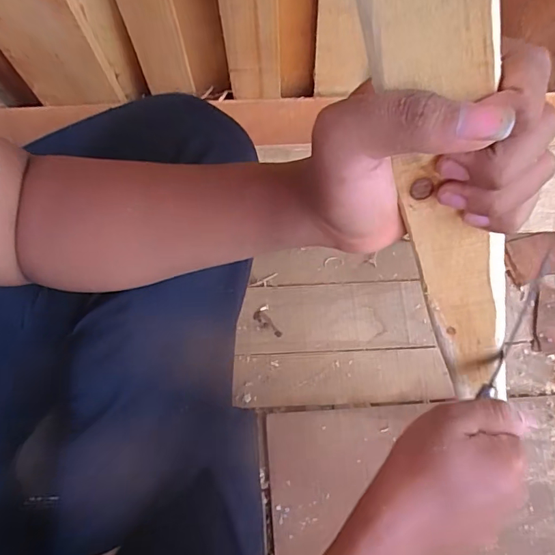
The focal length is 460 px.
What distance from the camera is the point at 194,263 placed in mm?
305

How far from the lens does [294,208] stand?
24.4cm

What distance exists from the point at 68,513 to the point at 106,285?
0.757 feet

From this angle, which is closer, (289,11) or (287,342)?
(289,11)

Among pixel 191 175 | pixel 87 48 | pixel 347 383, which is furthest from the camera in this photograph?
pixel 347 383

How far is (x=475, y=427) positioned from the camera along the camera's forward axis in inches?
11.70

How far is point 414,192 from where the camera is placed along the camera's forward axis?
213 millimetres

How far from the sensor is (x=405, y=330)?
56.7 centimetres

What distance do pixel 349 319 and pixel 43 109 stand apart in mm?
435

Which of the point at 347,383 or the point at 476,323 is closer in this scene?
the point at 476,323

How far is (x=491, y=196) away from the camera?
0.19 meters

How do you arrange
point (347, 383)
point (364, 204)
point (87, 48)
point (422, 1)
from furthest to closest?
point (347, 383), point (87, 48), point (364, 204), point (422, 1)

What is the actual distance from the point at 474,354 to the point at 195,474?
0.889ft

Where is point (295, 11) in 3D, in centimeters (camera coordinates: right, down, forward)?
(2.0, -26.7, 45.9)

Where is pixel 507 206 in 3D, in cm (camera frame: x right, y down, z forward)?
(10.3, -3.1, 19.9)

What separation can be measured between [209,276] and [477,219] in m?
0.20

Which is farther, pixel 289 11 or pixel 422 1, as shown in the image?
pixel 289 11

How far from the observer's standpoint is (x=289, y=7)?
45.6 cm

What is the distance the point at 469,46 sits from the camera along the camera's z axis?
157mm

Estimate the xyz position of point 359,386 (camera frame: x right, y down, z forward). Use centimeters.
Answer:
(10.0, 13.1, 55.1)

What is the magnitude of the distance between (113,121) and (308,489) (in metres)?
0.43

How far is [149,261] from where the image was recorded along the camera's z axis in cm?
30.8
